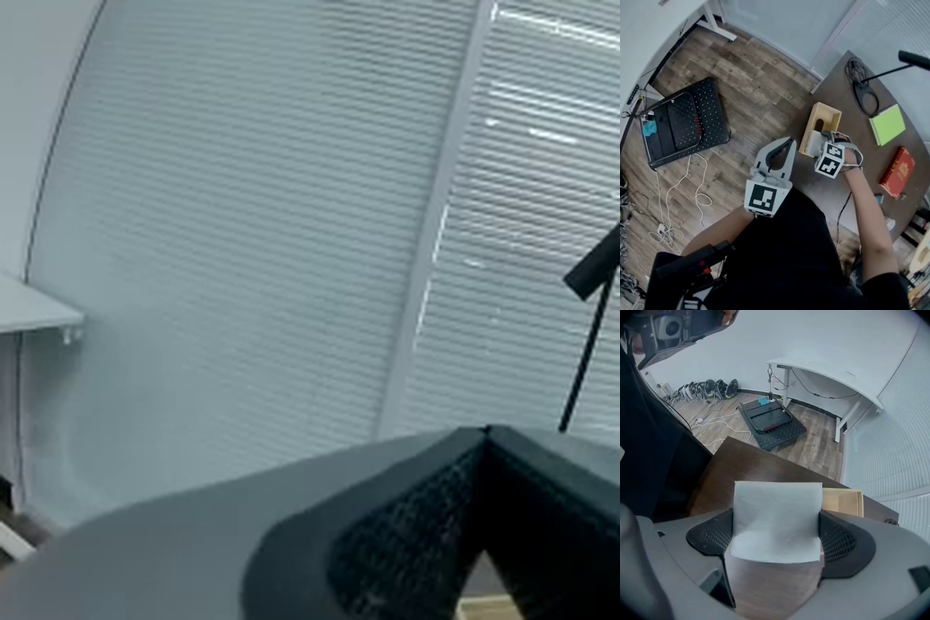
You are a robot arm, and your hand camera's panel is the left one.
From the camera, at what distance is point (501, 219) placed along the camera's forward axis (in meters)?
0.735

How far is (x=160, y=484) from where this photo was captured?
1109 millimetres

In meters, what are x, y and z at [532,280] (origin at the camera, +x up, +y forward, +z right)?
(0.046, 0.727, 0.414)

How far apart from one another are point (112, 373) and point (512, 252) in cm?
98.2

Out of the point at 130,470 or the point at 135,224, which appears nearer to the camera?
the point at 135,224

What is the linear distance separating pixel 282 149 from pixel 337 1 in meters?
0.357

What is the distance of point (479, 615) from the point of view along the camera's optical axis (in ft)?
1.080

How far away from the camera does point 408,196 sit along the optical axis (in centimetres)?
79.7

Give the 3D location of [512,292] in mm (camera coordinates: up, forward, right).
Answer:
(26, 744, 378)

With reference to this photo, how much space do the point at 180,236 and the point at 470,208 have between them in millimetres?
642

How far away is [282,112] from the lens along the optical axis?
87.4 centimetres

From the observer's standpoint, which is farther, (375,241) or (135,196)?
(135,196)

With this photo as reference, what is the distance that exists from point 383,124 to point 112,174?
684 mm

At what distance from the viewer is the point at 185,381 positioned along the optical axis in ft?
3.389

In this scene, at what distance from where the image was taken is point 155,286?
40.69 inches

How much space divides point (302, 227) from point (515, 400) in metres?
0.553

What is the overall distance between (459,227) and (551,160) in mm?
231

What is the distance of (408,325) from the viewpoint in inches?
32.38

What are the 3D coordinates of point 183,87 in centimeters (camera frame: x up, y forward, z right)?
(49.9, 96.1, -32.8)

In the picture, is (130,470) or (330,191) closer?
(330,191)

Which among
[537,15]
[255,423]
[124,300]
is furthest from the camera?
[124,300]

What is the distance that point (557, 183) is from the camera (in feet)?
2.245

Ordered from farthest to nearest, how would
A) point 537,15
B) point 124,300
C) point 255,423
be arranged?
1. point 124,300
2. point 255,423
3. point 537,15
